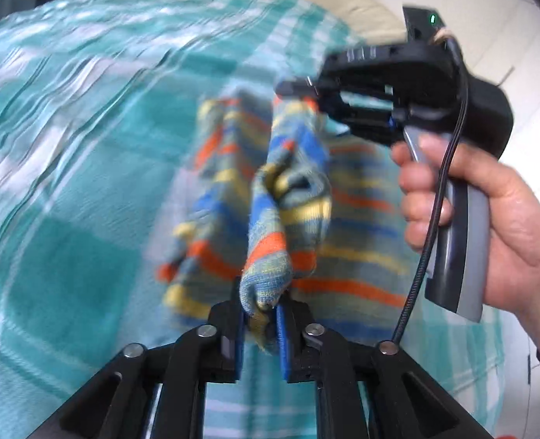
range the spot at pixel column 361, row 118 to the spot at pixel column 251, row 68 (centimeters) ... 20.7
the spot at pixel column 363, row 100 → the spot at pixel column 82, row 166 length (centimeters) ... 34.8
the spot at pixel column 82, row 166 camera distance (centimeters) ... 12.4
depth to the spot at pixel column 363, row 100 (centimeters) ... 30.2
the spot at pixel column 338, row 98 depth estimate (centimeters) ... 16.6
the spot at pixel column 361, row 118 depth value (centimeters) ... 17.4
